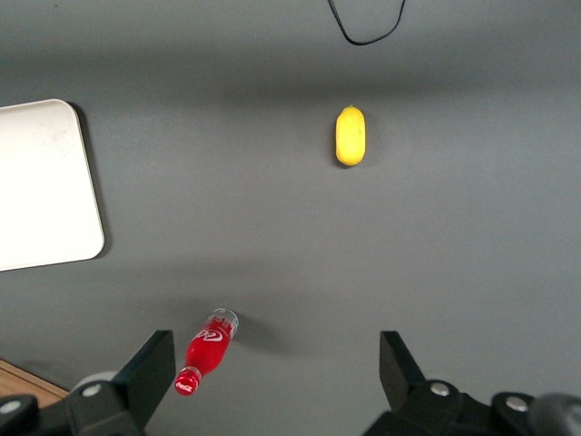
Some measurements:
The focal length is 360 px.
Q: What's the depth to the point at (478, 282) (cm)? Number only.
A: 60.1
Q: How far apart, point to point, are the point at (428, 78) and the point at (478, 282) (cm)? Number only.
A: 34.1
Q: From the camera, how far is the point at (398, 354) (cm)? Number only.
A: 12.2
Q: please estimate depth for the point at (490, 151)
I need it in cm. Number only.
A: 57.0
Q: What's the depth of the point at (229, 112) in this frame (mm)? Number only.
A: 567
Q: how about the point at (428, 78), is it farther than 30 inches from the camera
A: Nope.
